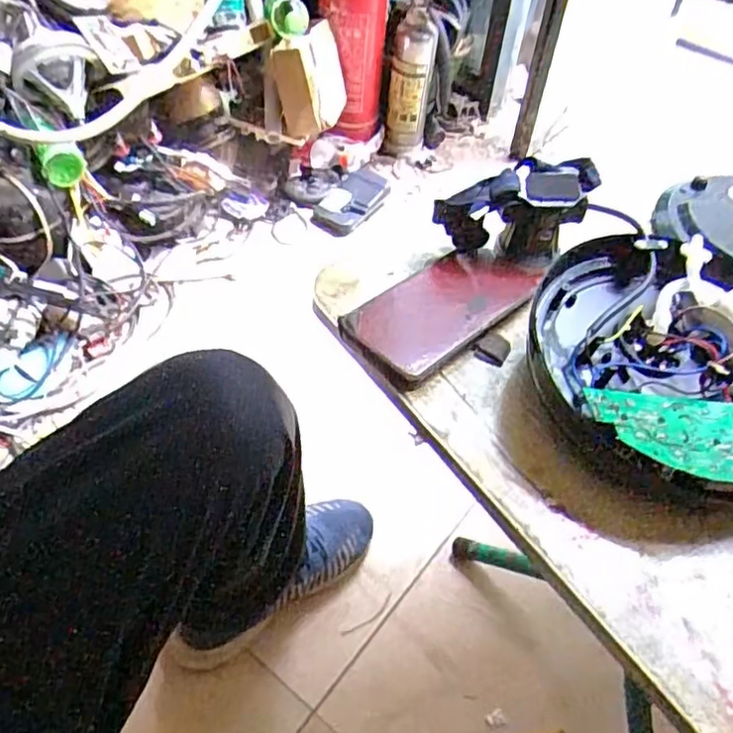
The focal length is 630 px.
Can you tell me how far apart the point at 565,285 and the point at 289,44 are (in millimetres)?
940

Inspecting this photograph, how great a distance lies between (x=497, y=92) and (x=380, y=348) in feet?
4.48

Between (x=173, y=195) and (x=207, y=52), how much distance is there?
0.909 ft

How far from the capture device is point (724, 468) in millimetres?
382

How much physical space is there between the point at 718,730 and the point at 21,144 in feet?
3.62

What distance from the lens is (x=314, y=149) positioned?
1.38 meters

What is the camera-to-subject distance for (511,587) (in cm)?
84.5

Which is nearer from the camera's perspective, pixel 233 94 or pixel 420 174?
pixel 233 94

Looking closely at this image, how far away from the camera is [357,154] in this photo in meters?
1.48

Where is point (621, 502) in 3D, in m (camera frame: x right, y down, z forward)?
(0.163, 0.087, 0.405)

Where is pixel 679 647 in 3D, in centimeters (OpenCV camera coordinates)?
(17.5, 15.7, 35.5)

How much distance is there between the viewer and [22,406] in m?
0.98

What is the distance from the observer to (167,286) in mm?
1185

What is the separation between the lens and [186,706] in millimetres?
738

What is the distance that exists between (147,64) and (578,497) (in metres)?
1.07

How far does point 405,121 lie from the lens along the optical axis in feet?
4.83

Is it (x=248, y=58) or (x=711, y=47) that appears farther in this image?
(x=711, y=47)

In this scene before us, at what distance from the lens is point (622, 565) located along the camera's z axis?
0.39m

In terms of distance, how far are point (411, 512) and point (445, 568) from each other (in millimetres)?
132

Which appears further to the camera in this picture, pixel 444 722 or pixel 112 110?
pixel 112 110

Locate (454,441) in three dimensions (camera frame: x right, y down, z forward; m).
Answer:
(0.061, 0.052, 0.441)

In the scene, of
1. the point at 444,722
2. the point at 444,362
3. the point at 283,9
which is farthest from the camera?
the point at 283,9

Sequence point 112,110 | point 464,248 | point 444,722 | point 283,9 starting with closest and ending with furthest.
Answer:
point 464,248
point 444,722
point 112,110
point 283,9
